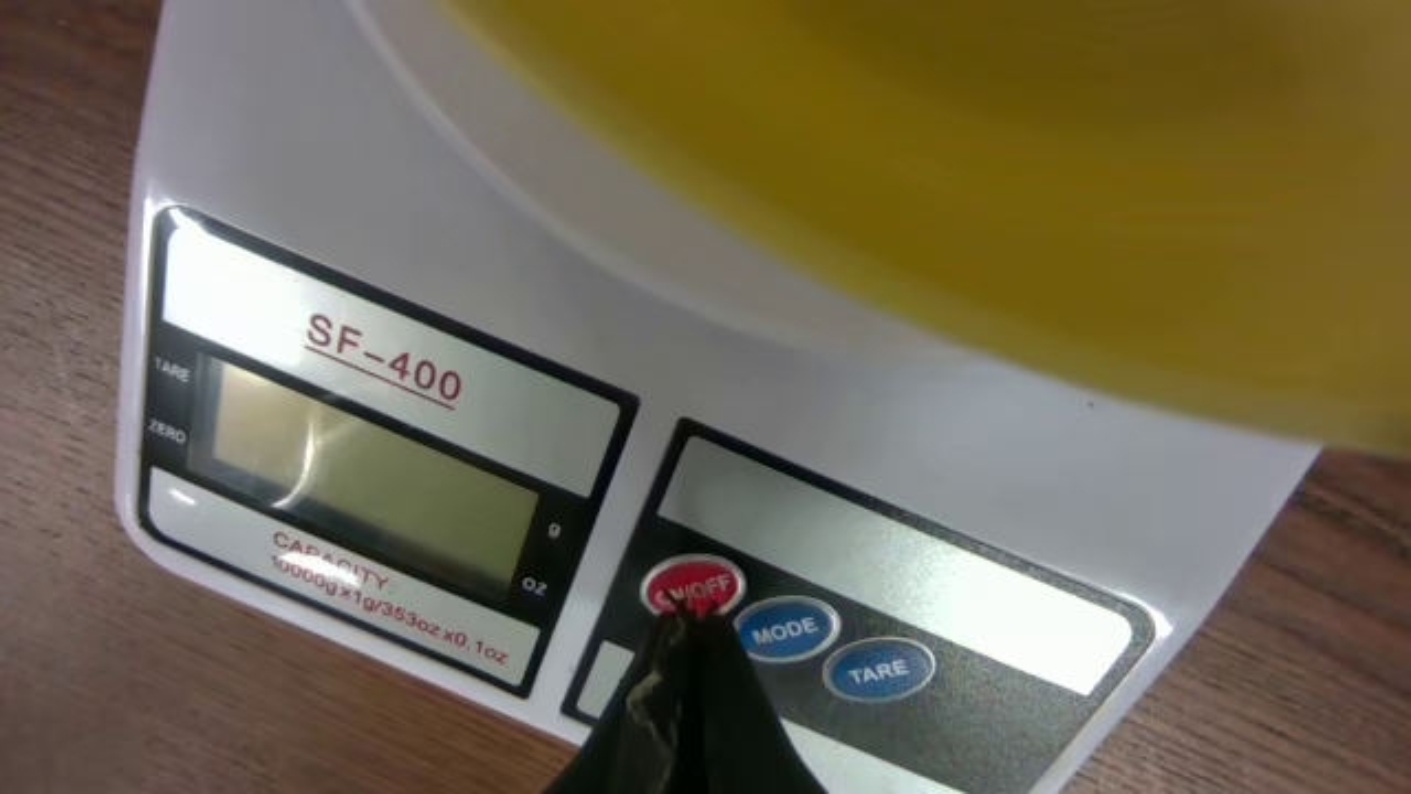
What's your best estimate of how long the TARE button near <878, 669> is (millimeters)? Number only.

15

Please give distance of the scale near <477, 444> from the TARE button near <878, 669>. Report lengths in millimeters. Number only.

65

